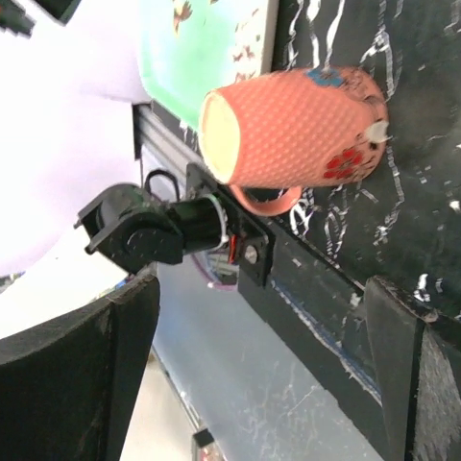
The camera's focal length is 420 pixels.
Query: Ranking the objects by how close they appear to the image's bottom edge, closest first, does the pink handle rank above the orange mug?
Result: Yes.
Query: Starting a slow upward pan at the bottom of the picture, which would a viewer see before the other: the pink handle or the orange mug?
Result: The pink handle.
